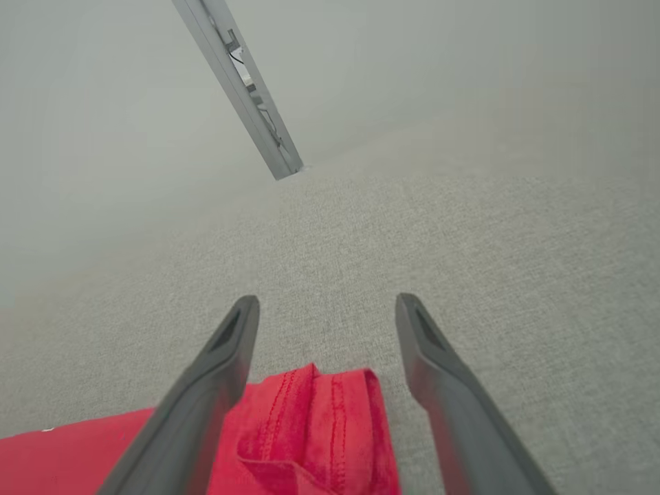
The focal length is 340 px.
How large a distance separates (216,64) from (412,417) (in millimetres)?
628

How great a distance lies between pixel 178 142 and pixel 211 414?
2.244 feet

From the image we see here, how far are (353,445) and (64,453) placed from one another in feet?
0.612

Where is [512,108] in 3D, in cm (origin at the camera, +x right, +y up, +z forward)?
(17.2, 13.1, 33.2)

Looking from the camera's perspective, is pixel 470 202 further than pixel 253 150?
No

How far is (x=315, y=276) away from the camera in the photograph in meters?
0.235

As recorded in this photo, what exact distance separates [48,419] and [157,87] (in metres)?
0.551

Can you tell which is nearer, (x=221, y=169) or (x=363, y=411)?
(x=363, y=411)

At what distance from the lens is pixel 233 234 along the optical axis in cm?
33.3

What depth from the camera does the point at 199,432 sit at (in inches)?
2.40

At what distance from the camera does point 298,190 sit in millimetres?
365

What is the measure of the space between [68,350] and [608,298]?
39.4 cm

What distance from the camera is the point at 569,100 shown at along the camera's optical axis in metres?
0.306

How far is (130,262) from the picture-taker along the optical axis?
15.36 inches

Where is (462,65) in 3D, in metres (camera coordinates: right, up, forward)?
(0.233, 0.321, 0.624)

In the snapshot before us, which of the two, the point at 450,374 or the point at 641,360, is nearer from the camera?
the point at 450,374

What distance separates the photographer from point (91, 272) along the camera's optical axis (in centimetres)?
42.5

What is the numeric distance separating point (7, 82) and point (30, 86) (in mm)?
37

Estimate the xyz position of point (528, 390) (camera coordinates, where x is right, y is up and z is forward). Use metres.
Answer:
(0.084, -0.060, 0.139)

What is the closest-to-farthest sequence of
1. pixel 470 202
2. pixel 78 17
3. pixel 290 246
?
pixel 470 202
pixel 290 246
pixel 78 17

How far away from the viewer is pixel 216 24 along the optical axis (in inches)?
22.04

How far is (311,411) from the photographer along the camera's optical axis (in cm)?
14.8

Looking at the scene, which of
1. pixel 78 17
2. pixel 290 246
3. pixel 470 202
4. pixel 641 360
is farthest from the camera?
pixel 78 17
